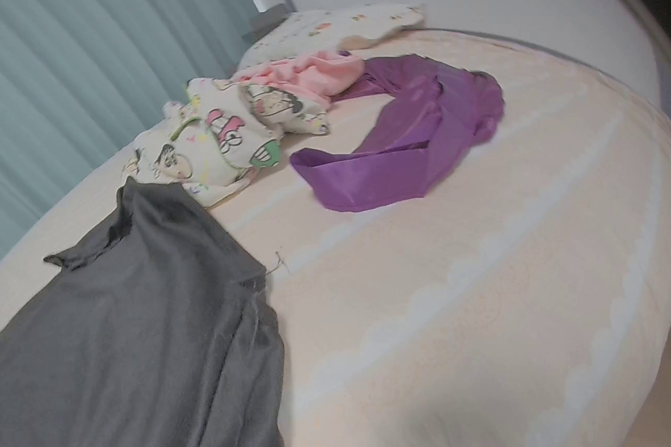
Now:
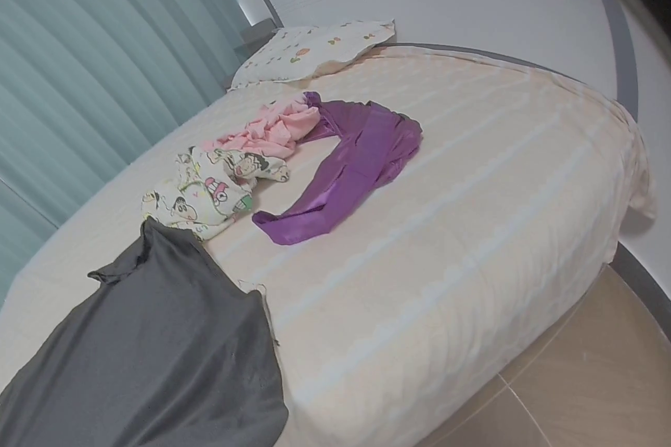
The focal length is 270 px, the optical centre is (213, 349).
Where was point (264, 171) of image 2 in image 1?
[296, 115]
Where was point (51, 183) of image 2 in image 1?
[38, 169]
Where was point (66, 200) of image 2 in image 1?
[53, 190]
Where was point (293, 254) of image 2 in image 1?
[364, 227]
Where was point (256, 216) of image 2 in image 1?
[298, 157]
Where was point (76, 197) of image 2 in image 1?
[63, 186]
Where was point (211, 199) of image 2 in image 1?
[216, 144]
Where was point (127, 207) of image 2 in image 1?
[110, 185]
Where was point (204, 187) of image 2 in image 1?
[205, 127]
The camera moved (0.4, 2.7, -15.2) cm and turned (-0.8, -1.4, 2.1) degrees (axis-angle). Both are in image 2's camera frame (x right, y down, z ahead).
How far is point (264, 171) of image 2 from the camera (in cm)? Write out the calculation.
Match in image 1: (296, 115)
Lens distortion: too large to triangulate
Depth by eye ≈ 36.0 cm
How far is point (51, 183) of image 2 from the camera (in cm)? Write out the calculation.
Match in image 1: (38, 169)
Lens distortion: too large to triangulate
Depth by eye ≈ 131.5 cm
